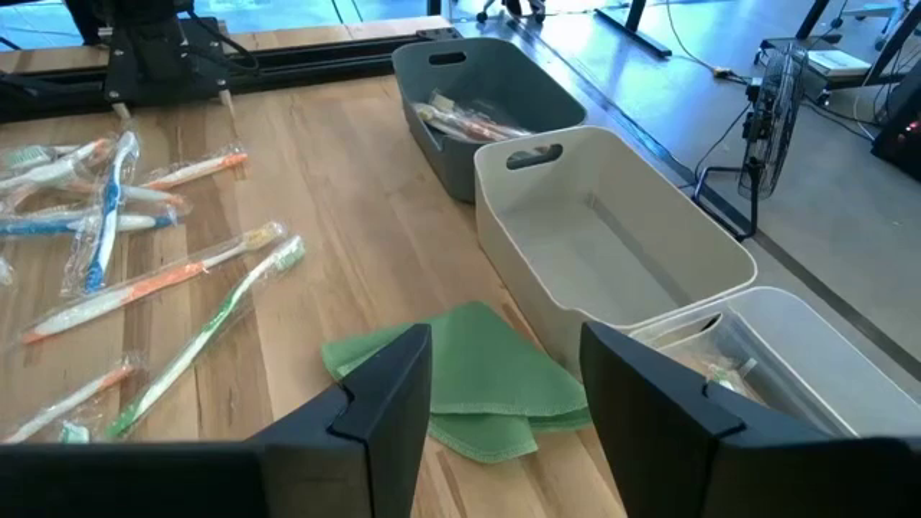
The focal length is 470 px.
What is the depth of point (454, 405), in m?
0.30
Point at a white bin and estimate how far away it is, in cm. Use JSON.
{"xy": [609, 253], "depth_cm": 41.3}
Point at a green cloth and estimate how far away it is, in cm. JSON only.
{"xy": [507, 394], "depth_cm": 29.2}
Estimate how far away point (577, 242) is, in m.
0.42
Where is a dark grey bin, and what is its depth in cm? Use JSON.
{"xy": [478, 69], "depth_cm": 55.0}
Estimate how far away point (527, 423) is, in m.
0.28
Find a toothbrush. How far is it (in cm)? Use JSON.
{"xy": [285, 253], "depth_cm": 37.7}
